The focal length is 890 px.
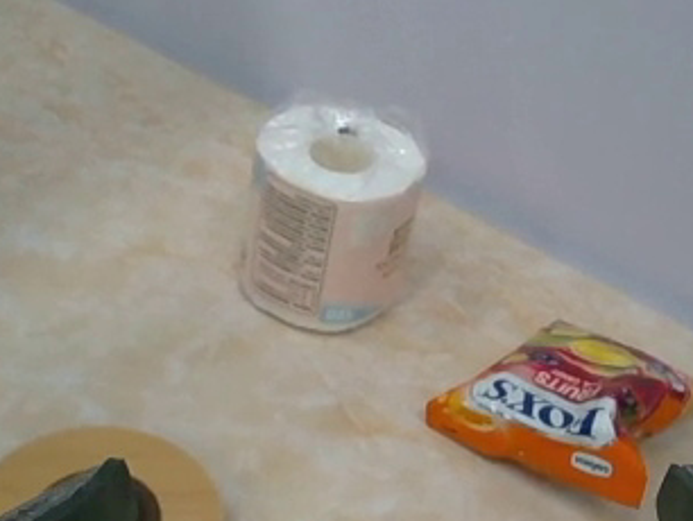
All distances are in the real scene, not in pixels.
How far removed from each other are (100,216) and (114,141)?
0.094m

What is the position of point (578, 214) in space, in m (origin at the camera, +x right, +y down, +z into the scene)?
(0.181, -0.036, 0.689)

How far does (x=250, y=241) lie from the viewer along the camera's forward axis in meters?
0.582

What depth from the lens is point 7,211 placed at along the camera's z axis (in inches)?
24.90

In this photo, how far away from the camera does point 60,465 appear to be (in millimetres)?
447

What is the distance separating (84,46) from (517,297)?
0.447 meters

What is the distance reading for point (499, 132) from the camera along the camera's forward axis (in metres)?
0.697

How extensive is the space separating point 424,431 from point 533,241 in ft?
0.772

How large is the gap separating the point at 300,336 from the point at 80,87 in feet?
1.067

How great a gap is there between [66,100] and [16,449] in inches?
14.83

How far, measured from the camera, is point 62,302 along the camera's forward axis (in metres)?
0.573

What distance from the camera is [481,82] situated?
2.256 feet

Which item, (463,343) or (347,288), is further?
(463,343)

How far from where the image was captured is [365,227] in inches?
21.11

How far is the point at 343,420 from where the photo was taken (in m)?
0.535

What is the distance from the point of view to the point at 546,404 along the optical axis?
19.91 inches

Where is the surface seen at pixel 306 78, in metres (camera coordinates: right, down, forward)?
(-0.032, -0.152, 0.777)

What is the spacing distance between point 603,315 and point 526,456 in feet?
0.630

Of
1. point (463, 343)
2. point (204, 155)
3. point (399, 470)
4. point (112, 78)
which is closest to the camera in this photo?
point (399, 470)

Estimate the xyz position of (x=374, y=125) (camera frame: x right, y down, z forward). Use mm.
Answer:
(19, -86, 586)

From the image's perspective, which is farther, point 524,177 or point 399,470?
point 524,177

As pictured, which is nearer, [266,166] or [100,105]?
[266,166]

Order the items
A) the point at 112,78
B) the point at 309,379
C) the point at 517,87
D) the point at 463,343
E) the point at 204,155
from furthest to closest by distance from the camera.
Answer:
the point at 112,78 → the point at 204,155 → the point at 517,87 → the point at 463,343 → the point at 309,379
